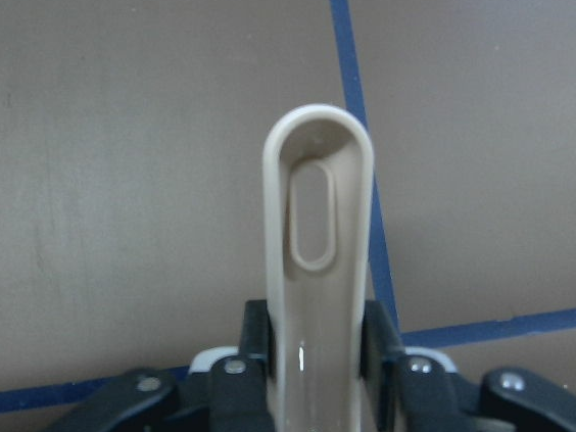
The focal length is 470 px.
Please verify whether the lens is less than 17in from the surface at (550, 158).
Yes
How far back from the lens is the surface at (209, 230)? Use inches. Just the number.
9.5
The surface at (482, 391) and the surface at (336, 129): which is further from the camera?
surface at (336, 129)
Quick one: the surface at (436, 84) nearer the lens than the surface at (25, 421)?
No
